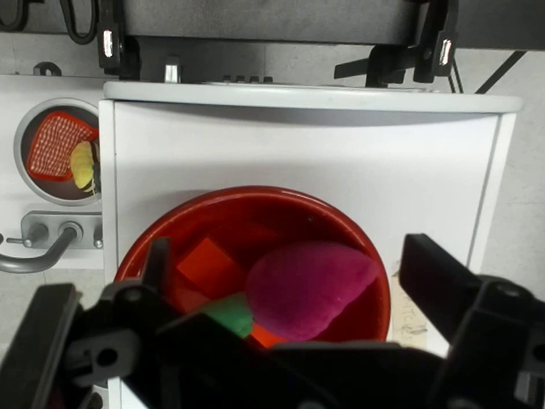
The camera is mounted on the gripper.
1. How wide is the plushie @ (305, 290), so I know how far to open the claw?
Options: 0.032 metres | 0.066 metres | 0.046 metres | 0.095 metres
0.066 metres
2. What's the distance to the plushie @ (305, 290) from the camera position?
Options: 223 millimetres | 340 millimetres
223 millimetres
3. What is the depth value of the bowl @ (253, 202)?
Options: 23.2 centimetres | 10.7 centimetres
23.2 centimetres
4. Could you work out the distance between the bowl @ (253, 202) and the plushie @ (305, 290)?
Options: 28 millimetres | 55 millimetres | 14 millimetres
55 millimetres
